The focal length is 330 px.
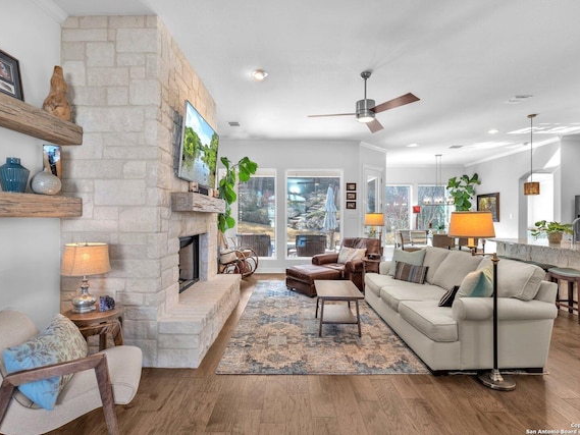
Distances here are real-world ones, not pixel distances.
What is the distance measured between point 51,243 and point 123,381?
1571 mm

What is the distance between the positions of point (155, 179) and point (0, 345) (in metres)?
1.55

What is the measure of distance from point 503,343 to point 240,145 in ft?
19.7

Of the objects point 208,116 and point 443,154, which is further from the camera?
point 443,154

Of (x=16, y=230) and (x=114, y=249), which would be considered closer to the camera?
(x=16, y=230)

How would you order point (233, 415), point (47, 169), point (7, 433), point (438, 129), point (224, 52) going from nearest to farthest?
point (7, 433)
point (233, 415)
point (47, 169)
point (224, 52)
point (438, 129)

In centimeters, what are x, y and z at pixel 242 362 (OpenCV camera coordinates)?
(-43, 130, 296)

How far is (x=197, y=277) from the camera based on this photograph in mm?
4361

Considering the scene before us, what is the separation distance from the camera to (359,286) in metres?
5.58

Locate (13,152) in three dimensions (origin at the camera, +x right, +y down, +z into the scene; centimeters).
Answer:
(-200, -47, 237)

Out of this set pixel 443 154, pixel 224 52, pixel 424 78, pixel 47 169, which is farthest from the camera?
pixel 443 154

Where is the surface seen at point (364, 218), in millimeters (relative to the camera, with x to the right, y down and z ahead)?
(1676, 24, 7443)

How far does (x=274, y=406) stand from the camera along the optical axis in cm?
230

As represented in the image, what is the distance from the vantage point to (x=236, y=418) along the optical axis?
2.17 m

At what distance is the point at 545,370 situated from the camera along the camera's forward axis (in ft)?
9.28

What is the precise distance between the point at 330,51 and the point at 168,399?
3.43 metres

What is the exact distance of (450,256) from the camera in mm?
4043

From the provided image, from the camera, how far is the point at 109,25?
288cm

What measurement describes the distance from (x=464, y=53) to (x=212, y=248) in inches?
148

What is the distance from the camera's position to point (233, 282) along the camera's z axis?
445cm

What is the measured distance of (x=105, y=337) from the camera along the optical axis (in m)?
2.50

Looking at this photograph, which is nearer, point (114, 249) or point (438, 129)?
point (114, 249)

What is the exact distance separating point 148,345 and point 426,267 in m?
3.32
